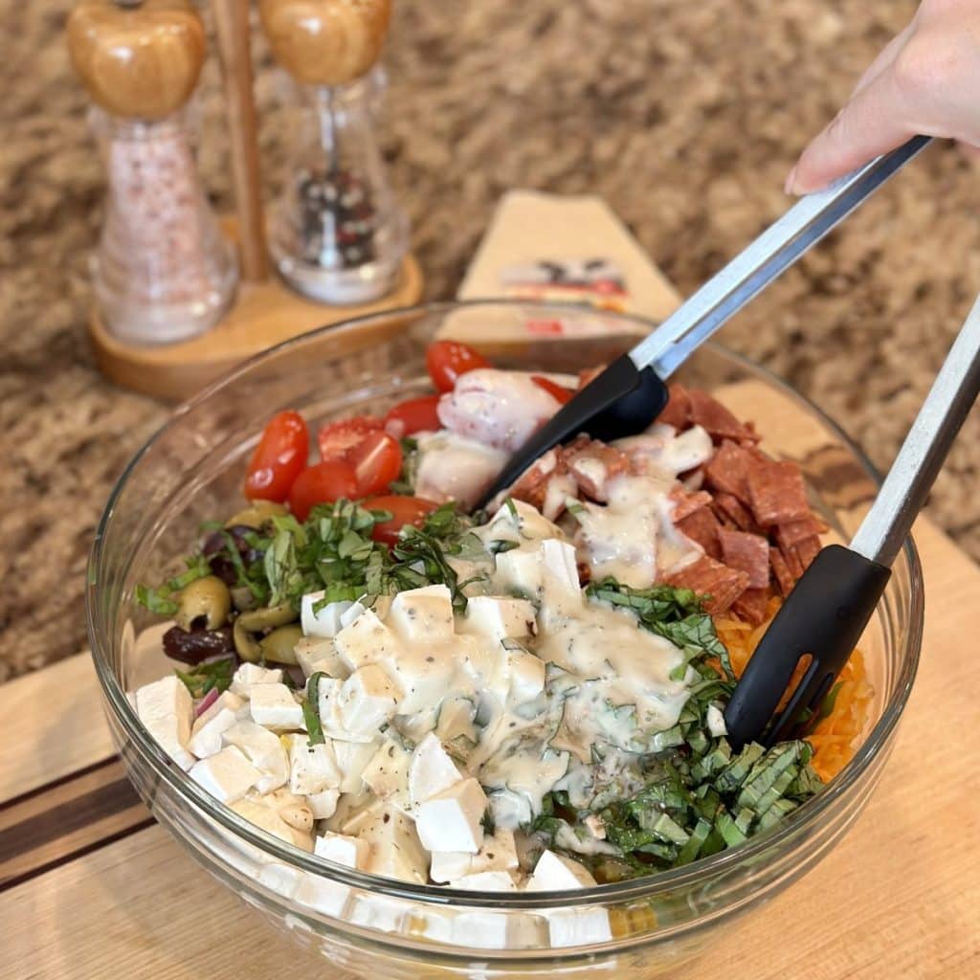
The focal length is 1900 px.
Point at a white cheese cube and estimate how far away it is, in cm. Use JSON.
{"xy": [478, 861], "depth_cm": 55.2}
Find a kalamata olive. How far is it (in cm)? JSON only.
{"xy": [197, 644], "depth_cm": 63.1}
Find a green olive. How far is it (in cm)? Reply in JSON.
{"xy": [256, 514], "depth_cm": 67.0}
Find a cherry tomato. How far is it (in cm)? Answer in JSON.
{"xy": [278, 457], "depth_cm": 68.5}
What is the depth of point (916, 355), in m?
0.858
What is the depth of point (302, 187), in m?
0.838
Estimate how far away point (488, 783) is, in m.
0.570
